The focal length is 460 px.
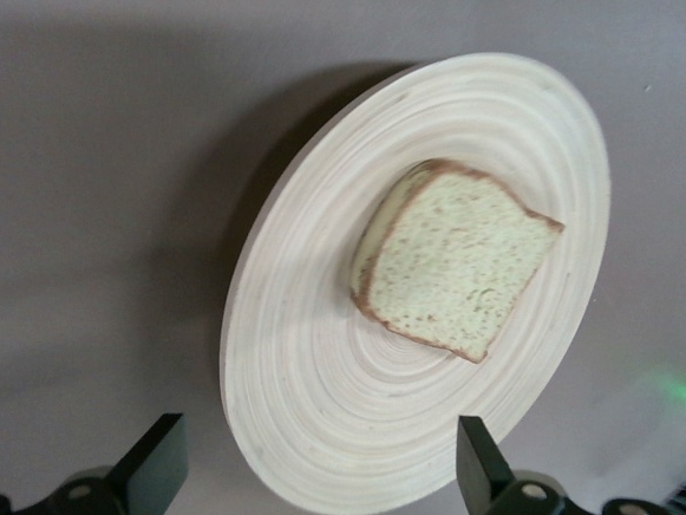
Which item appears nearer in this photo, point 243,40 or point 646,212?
point 243,40

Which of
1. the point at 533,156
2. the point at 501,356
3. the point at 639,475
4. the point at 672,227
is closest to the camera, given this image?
the point at 533,156

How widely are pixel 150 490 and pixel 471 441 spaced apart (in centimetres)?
9.0

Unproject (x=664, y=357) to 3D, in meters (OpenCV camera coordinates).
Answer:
(0.470, 0.146, 0.652)

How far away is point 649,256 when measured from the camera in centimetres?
51.2

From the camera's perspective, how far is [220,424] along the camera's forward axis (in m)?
0.28

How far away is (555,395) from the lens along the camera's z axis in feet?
1.65

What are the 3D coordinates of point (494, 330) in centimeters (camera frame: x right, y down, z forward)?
(11.1, 5.3, 33.1)

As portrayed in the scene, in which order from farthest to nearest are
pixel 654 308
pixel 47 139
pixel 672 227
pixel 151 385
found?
pixel 654 308, pixel 672 227, pixel 151 385, pixel 47 139

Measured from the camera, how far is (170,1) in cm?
19.1

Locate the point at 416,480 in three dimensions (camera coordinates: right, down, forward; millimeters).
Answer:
(56, 171, 345)

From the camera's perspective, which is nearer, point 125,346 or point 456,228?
point 125,346

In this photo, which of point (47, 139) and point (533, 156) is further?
point (533, 156)

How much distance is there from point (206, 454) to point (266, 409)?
2.58 inches

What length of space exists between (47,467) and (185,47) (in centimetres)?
21.3

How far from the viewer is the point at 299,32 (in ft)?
0.73

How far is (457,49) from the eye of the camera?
27.8 cm

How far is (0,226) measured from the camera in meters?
0.18

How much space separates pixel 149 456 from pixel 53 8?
0.535 ft

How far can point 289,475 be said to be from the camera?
0.27m

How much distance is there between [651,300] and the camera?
0.56 meters

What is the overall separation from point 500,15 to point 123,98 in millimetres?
227

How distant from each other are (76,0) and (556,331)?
39.0 centimetres
